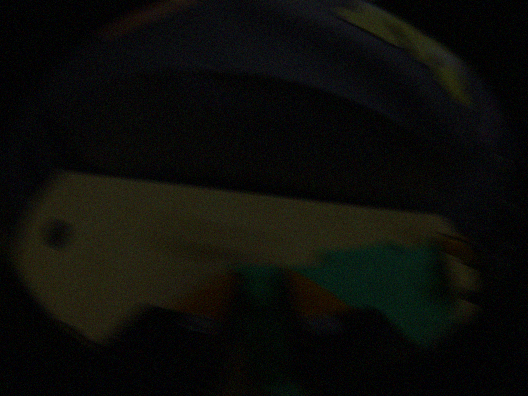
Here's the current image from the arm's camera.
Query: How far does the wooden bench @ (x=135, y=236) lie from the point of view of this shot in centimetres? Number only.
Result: 15.1
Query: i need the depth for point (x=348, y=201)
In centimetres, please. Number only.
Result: 28.2
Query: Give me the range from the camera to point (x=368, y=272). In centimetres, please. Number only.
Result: 15.7
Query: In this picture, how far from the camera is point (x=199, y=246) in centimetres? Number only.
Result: 16.2
